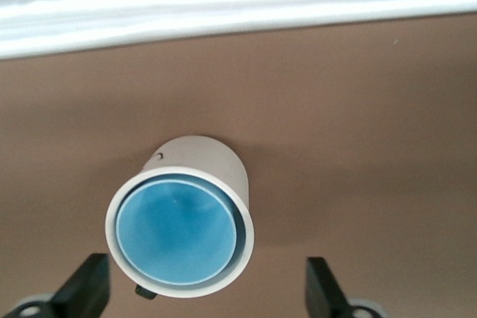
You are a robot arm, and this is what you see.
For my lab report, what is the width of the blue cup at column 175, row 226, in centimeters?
It measures about 7.4 cm.
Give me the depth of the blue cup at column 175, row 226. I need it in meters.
Around 0.219 m.
